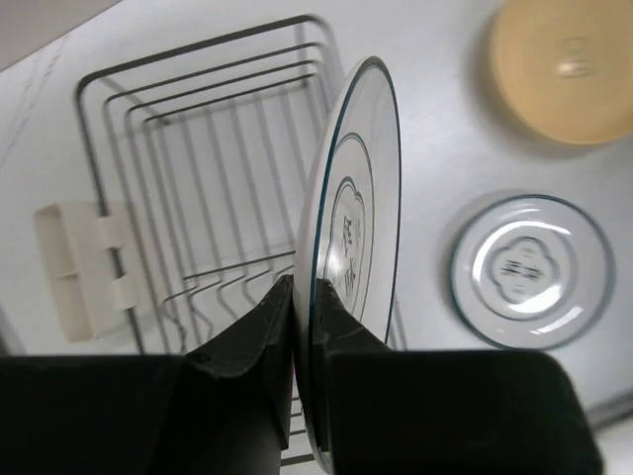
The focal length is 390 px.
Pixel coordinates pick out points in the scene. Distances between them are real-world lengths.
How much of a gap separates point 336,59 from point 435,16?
12.3 centimetres

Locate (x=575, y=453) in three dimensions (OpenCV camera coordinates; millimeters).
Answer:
(19, 16, 29)

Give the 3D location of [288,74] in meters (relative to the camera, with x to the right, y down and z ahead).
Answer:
(-0.036, -0.197, 0.452)

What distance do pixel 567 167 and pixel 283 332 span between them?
0.47 m

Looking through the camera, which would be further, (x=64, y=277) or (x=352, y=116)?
(x=64, y=277)

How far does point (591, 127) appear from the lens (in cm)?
42.4

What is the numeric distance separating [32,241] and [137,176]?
6.54 inches

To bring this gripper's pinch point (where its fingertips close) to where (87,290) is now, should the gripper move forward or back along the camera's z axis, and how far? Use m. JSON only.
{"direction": "forward", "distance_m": 0.195}

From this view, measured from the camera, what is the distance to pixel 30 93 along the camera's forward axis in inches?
18.56

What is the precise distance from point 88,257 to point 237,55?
0.28 metres

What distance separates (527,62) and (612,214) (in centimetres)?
20.0

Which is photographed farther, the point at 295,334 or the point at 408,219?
the point at 408,219

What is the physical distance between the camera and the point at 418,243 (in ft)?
1.50

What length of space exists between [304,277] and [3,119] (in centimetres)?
55.3

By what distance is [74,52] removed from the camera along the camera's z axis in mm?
465

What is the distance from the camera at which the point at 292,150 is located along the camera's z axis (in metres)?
0.46

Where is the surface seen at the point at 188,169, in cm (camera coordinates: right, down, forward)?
(-15.6, -8.7, 46.0)

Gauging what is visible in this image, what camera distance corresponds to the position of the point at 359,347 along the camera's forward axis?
82 millimetres

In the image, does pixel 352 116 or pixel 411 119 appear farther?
pixel 411 119

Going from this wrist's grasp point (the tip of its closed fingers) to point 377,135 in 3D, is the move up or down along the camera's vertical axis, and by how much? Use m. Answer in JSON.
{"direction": "up", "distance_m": 0.072}

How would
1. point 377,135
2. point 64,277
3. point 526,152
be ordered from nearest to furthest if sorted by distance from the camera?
point 377,135, point 64,277, point 526,152

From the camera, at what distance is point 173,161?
1.511 ft

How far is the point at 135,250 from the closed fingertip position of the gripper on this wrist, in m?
0.32

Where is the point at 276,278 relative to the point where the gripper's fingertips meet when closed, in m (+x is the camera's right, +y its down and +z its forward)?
(-0.046, 0.026, 0.317)

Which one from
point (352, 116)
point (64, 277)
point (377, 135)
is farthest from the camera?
point (64, 277)

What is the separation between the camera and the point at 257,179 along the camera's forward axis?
1.505ft

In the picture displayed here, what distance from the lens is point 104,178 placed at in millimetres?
469
